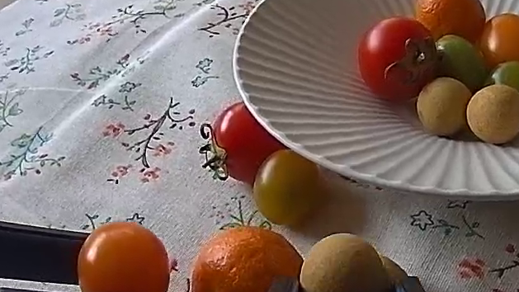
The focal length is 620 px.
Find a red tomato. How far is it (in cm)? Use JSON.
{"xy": [398, 51], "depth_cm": 26.0}
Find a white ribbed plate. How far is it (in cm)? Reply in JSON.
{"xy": [297, 74], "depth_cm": 27.5}
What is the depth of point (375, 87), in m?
0.273
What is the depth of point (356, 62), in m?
0.300
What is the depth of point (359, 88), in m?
0.287
